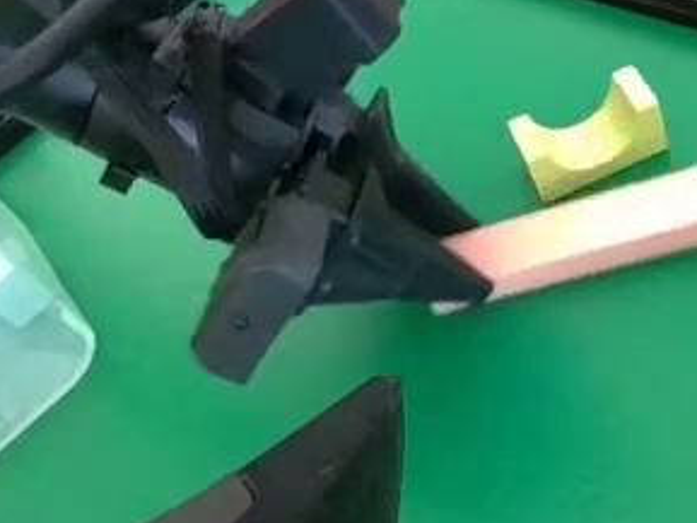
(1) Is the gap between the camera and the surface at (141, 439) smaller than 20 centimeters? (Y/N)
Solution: N
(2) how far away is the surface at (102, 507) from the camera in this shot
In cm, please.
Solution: Roughly 35.1 centimeters
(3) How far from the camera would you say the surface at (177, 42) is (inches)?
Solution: Roughly 10.3 inches
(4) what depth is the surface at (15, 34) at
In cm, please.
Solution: Roughly 23.2 centimeters
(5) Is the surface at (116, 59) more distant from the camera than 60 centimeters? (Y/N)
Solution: N
